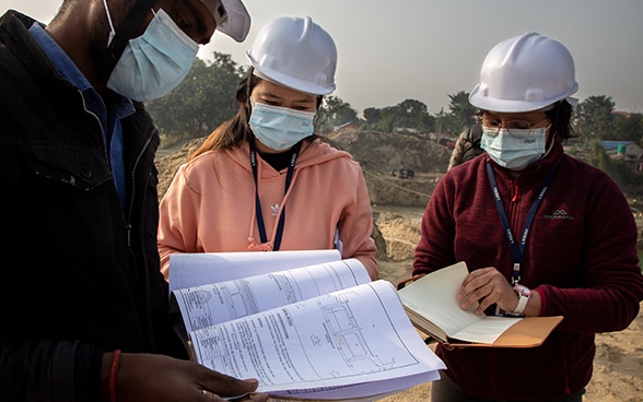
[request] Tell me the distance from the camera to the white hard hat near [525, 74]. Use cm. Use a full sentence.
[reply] The picture puts the white hard hat near [525, 74] at a depth of 133 cm.
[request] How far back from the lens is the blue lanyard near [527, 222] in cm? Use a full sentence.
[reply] In this image, the depth of the blue lanyard near [527, 222] is roughly 131 cm.
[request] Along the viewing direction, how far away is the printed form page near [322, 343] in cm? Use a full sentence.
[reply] The picture puts the printed form page near [322, 343] at a depth of 96 cm.
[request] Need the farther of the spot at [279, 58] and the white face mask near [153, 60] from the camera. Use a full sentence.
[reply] Between the white face mask near [153, 60] and the spot at [279, 58], the one that lies farther from the camera is the spot at [279, 58].
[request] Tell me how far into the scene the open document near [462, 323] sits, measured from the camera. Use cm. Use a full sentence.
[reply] The z-distance from the camera to the open document near [462, 323] is 120 cm.
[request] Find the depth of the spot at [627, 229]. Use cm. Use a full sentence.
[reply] The depth of the spot at [627, 229] is 123 cm.
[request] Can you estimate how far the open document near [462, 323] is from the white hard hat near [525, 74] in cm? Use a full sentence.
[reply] The straight-line distance between the white hard hat near [525, 74] and the open document near [462, 323] is 55 cm.
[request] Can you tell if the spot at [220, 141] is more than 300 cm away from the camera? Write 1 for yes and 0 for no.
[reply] 0
